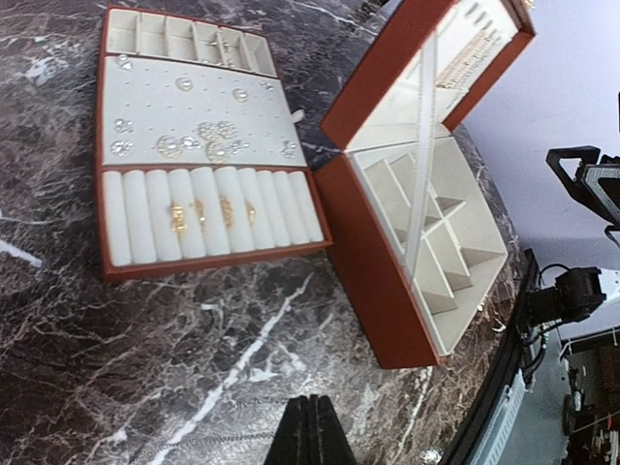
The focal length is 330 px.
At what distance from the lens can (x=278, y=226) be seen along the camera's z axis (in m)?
0.220

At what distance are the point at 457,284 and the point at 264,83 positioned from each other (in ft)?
0.929

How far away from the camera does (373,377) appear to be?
0.252m

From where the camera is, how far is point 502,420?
357mm

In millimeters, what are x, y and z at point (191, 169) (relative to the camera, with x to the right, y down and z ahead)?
(-68, -40, 194)

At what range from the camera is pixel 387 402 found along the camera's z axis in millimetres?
252

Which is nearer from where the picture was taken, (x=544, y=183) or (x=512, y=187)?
(x=544, y=183)

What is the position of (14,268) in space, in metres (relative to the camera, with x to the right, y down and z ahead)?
(-0.154, 0.019, 0.131)

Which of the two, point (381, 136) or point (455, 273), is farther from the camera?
point (455, 273)

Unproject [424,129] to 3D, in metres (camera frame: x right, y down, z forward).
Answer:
(0.073, -0.062, 0.181)

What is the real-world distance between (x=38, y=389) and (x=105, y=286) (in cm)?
7.0

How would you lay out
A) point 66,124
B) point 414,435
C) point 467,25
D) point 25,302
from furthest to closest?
point 414,435, point 467,25, point 66,124, point 25,302

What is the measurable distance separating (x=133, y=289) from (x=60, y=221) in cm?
5.9

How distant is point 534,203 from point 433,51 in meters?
0.660

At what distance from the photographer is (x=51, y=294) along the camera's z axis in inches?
5.54

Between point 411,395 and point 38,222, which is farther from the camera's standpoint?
point 411,395

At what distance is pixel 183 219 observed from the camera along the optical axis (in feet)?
0.588

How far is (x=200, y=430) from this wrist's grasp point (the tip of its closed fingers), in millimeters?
111

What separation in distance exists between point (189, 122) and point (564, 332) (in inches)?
37.38

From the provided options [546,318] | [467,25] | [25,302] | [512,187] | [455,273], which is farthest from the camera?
[512,187]

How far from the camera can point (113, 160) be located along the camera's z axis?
0.164m

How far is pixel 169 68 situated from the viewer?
0.205m

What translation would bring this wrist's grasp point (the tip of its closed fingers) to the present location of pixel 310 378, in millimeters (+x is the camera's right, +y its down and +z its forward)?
(4, 47, 126)

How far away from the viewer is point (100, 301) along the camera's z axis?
0.157 meters

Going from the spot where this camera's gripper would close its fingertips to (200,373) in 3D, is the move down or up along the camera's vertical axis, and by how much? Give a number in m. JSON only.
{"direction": "down", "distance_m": 0.028}

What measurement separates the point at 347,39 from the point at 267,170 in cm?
33.6

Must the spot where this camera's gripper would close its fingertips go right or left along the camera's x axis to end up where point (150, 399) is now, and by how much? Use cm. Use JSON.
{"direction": "left", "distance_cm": 8.6}
